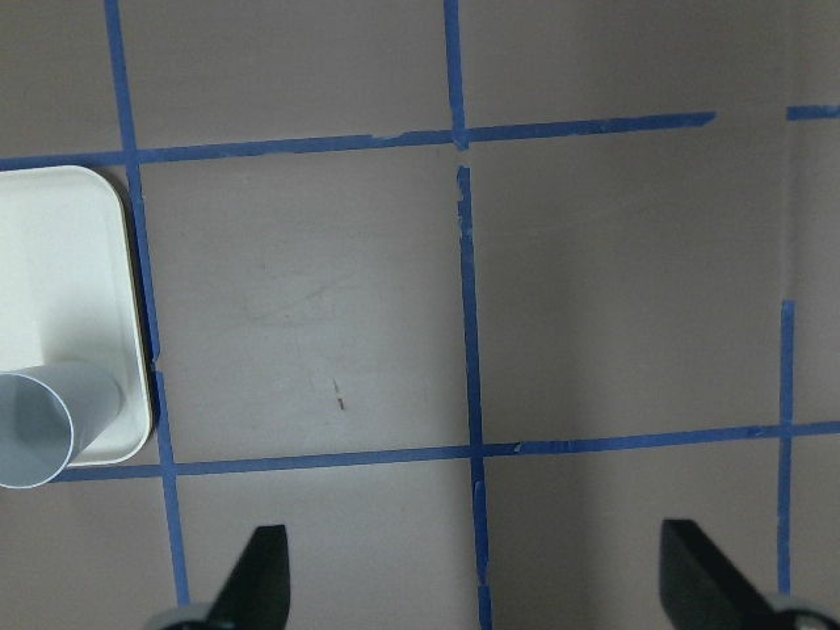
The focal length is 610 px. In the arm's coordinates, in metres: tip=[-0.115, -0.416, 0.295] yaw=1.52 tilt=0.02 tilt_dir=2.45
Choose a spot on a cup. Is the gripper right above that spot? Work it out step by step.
Cup: at (42, 432)
Spot straight below the gripper: (438, 354)
Error right in the picture ≈ -0.290 m
Error up in the picture ≈ -0.048 m
Picture right, in the arm's axes = (cos(yaw), sin(yaw)) = (cos(1.52), sin(1.52)) = (0.051, 0.999)
Picture up, in the arm's axes = (-sin(yaw), cos(yaw)) = (-0.999, 0.051)
Move = error right × picture right + error up × picture up = -0.290 × (0.051, 0.999) + (-0.048) × (-0.999, 0.051) = (0.033, -0.292) m
Goal = tip + move = (-0.115, -0.416) + (0.033, -0.292) = (-0.082, -0.708) m
Length of the move = √(0.033² + (-0.292)²) = 0.294 m
Lined up (within 0.02 m)? 0.294 ≥ 0.02, so no
